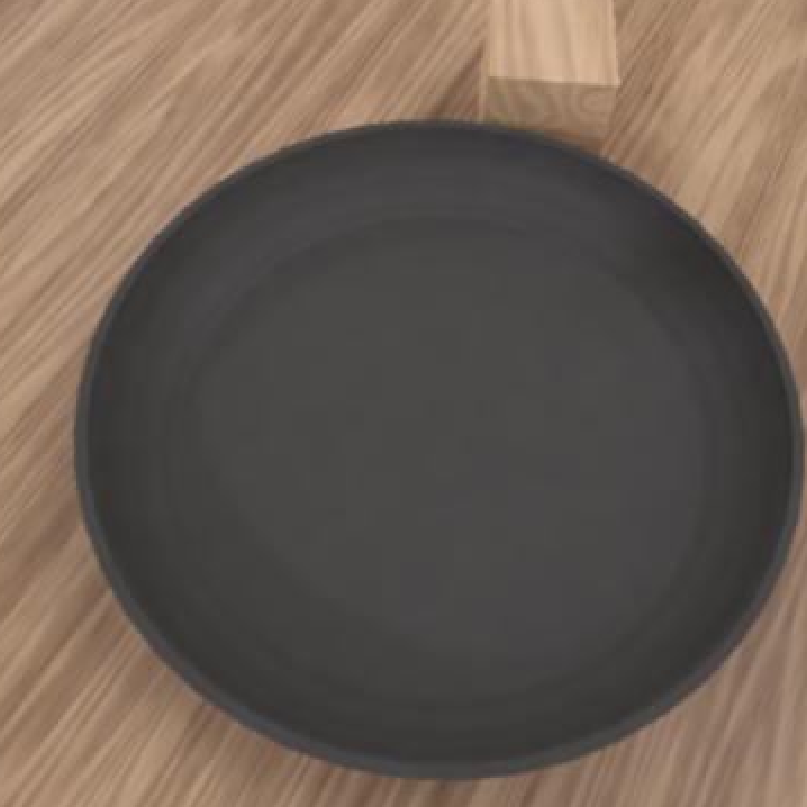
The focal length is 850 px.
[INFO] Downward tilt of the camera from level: 64 deg
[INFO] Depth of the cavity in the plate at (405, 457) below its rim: 2 cm
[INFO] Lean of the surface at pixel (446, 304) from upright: 90 deg
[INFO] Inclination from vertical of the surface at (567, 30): 90 deg
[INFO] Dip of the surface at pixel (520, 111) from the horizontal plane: 90 deg
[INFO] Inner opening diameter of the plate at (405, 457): 17 cm
